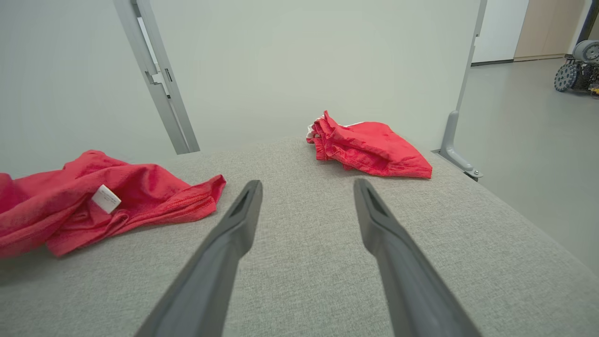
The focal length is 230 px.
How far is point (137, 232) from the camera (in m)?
0.265
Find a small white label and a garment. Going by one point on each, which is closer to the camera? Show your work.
Small white label: pixel (105, 198), depth: about 24.3 cm
Garment: pixel (50, 214), depth: about 22.0 cm
Depths: 22.0 < 24.3
Answer: garment
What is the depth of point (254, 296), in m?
0.198
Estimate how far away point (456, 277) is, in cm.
19.7
